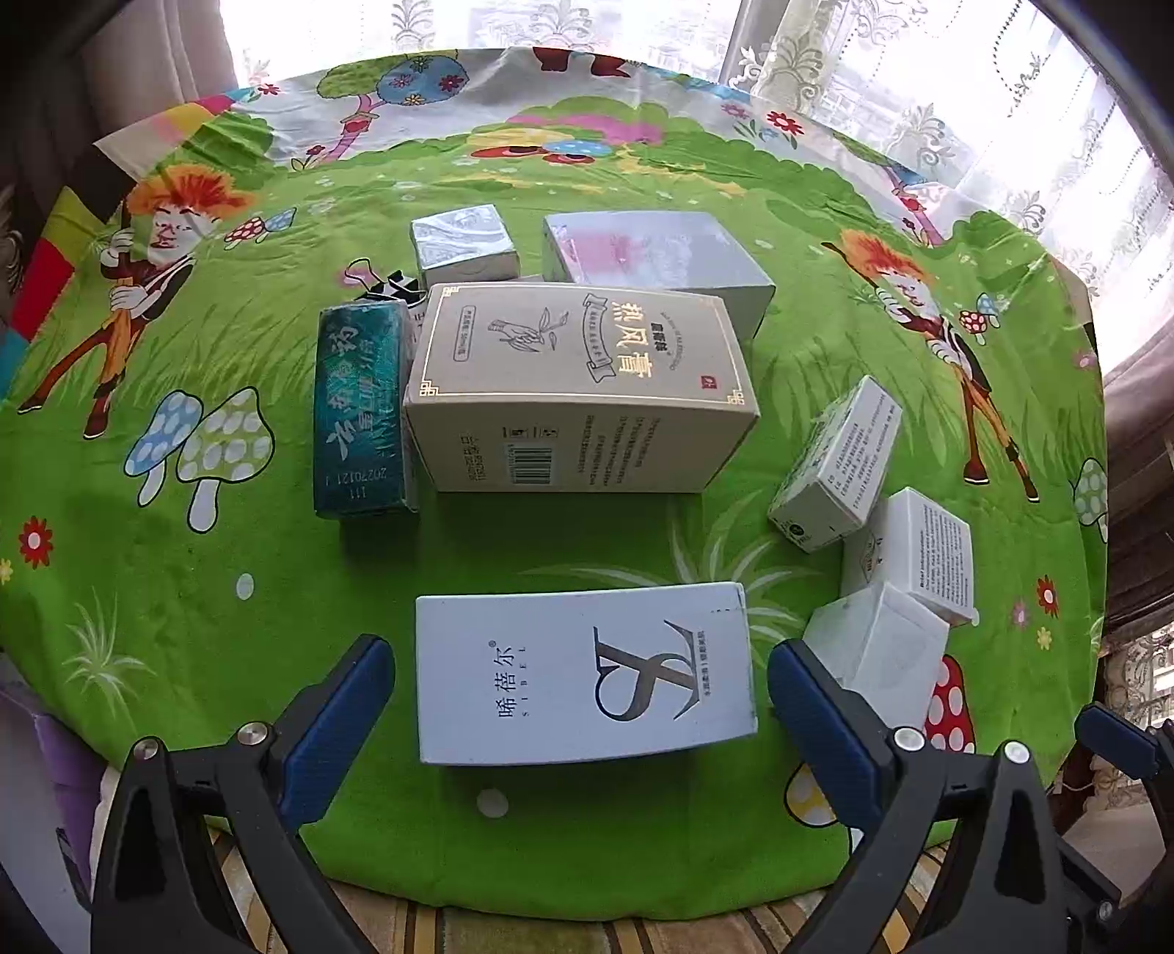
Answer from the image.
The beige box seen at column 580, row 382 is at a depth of 4.5 in.
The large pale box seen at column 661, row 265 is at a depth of 6.4 in.
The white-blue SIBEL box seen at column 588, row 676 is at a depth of 4.0 in.
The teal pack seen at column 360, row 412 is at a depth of 4.9 in.
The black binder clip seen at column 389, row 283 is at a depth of 6.6 in.
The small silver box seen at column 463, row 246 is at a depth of 6.3 in.
